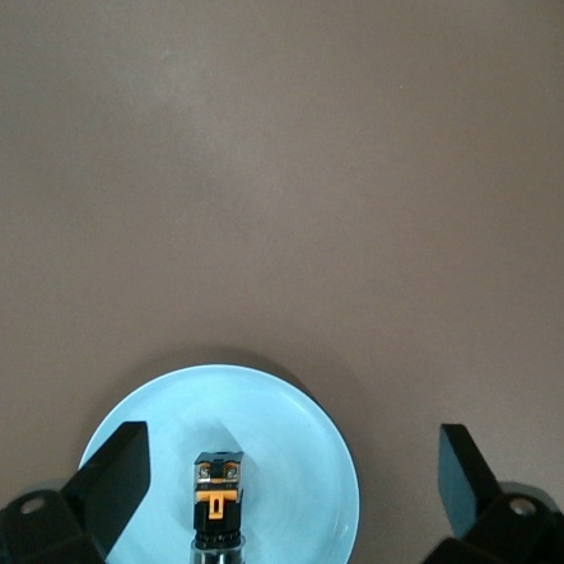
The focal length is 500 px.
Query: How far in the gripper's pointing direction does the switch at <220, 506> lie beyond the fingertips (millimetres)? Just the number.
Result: 127
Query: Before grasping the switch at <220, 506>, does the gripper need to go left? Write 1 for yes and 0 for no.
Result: 1
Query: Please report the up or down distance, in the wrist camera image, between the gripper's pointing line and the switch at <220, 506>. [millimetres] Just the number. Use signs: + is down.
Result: 97
